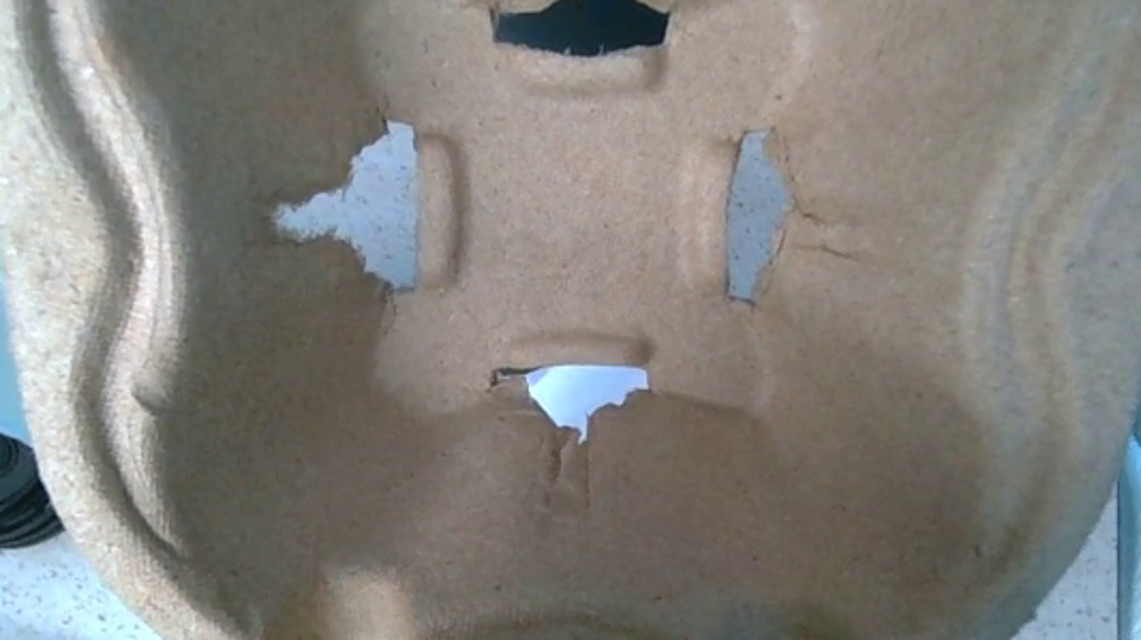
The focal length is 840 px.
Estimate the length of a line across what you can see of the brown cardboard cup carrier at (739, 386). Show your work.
Real size ≈ 10.3 cm
Edge pixels: (24, 386), (1139, 386)
Size in the image = 1139 − 24 = 1115 px
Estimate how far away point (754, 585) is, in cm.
9.2
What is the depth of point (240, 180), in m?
0.08
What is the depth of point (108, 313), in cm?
7.5
